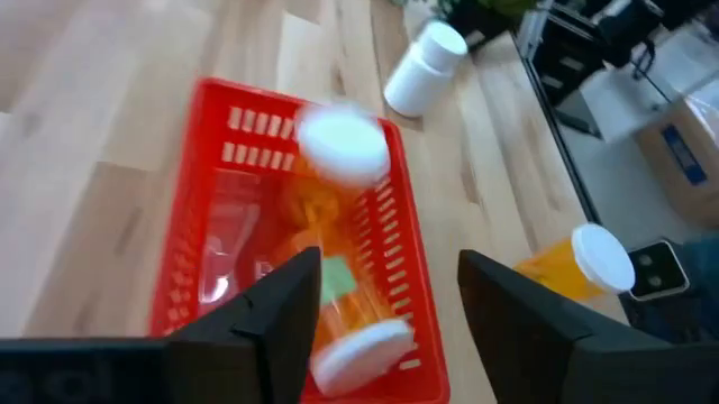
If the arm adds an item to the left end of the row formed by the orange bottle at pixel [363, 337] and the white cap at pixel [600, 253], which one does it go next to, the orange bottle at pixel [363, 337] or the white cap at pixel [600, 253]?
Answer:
the orange bottle
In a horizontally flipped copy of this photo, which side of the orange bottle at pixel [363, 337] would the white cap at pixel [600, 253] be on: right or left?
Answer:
left
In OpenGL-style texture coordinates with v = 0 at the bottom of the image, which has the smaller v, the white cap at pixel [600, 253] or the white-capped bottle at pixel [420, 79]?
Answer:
the white cap
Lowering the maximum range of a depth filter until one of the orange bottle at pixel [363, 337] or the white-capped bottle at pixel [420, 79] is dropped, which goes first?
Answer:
the white-capped bottle
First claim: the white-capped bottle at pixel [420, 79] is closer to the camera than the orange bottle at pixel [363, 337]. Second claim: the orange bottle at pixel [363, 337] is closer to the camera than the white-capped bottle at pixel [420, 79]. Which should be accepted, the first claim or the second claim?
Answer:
the second claim
